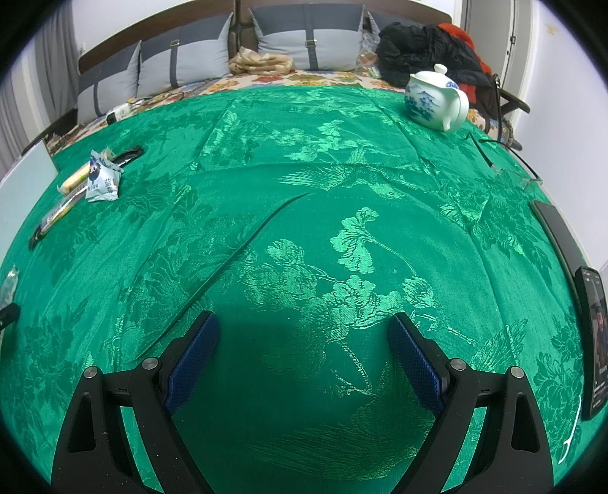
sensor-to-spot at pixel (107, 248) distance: 0.148 meters
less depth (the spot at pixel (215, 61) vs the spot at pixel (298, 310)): the spot at pixel (298, 310)
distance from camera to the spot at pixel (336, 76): 0.788 meters
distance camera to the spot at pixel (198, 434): 0.079 meters
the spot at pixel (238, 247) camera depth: 0.146 meters
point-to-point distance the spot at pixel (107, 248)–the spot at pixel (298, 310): 0.166 meters
